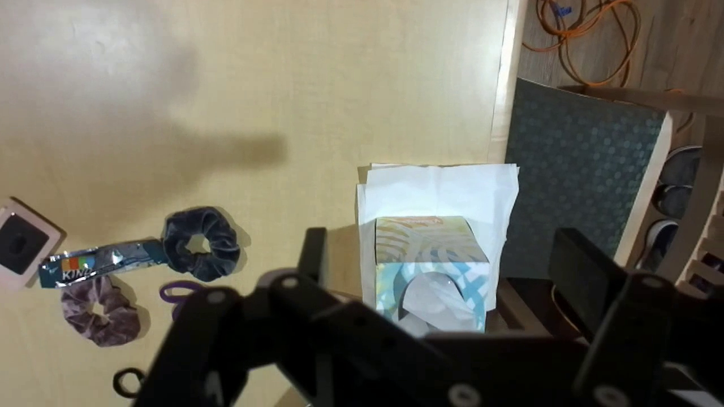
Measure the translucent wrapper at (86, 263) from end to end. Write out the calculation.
Actual size ≈ 16.2 cm
Endpoints: (39, 275), (162, 246)
Apparent size = sqrt((162 - 39)^2 + (275 - 246)^2) = 126 px
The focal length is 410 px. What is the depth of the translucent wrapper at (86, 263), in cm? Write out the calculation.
Distance = focal length * actual size / apparent size = 410 * 16.2 / 126 = 52.7 cm
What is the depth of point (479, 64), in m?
0.472
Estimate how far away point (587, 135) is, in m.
0.793
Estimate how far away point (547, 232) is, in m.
0.854
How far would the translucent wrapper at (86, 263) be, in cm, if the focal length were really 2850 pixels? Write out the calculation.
Distance = focal length * actual size / apparent size = 2850 * 16.2 / 126 = 366.4 cm
